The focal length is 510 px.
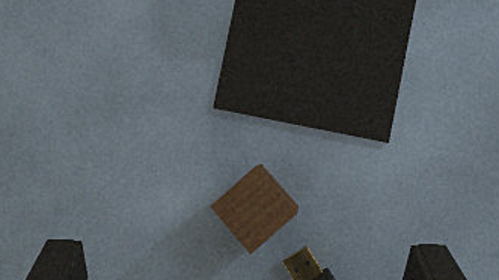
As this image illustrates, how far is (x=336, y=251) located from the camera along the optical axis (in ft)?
0.709

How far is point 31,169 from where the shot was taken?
0.233 metres

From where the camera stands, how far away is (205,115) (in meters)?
0.223

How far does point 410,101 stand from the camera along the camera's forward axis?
0.213 metres

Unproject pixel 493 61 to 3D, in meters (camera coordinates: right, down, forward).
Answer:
(0.099, -0.032, 0.209)

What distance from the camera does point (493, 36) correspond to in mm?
209

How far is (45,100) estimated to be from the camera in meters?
0.233

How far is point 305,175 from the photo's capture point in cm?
21.8

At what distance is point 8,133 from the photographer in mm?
235

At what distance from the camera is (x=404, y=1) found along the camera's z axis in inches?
8.33
